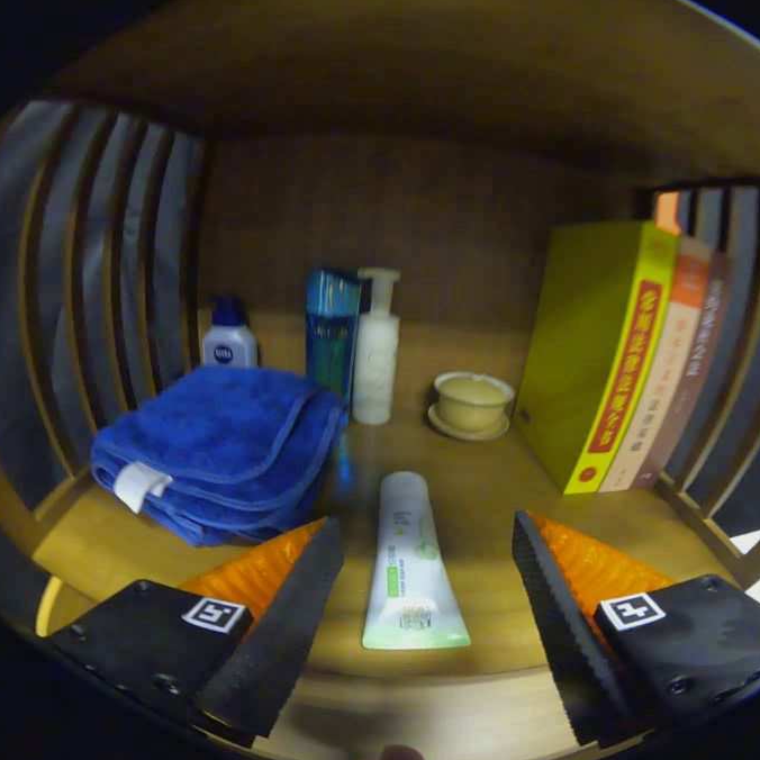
- To bring the blue cap at (333,288) to the small cream-coloured bowl at (472,403), should the robot move it toward the left or the right side of the image?
- Right.
- If the gripper fingers can only open to 5 inches, is the small cream-coloured bowl at (472,403) too wide to fit between them?
- Nope.
- In the picture, does the path from the blue cap at (333,288) to the small cream-coloured bowl at (472,403) go down or up?
- Down.
